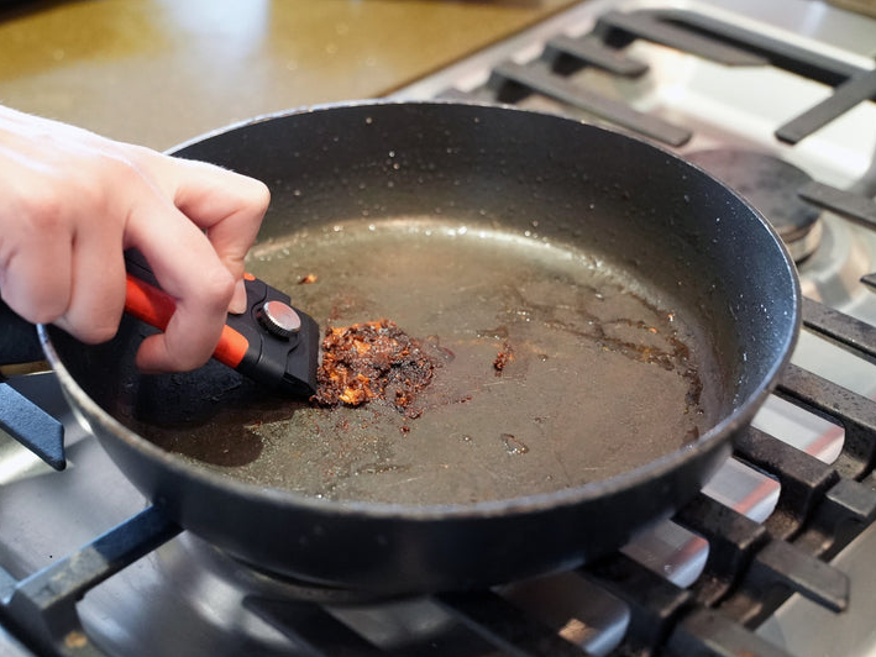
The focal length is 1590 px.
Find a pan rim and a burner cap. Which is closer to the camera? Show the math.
Pan rim: pixel (482, 508), depth ≈ 53.5 cm
Burner cap: pixel (769, 193), depth ≈ 81.5 cm
Compare the depths: 53.5 < 81.5
Closer: pan rim
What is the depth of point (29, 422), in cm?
66.2
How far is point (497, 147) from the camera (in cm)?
80.1
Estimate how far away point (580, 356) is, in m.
0.721
